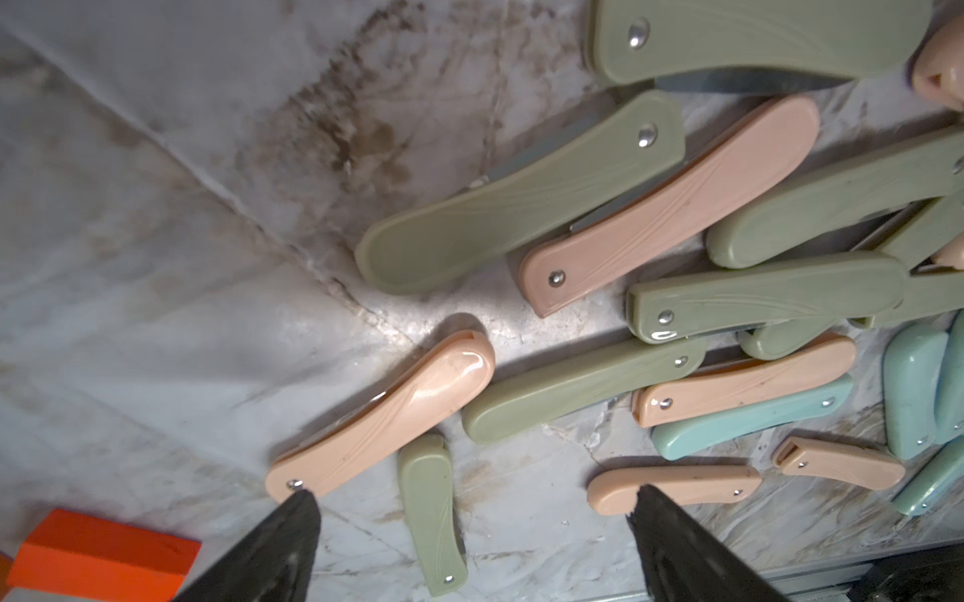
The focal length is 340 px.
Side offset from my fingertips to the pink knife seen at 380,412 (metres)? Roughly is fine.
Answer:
Estimate: 0.03 m to the left.
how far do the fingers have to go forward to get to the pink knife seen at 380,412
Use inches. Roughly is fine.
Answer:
Still 1 in.
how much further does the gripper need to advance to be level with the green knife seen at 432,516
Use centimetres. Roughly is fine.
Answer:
About 3 cm along the axis.
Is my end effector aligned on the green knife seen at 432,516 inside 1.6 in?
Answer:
No
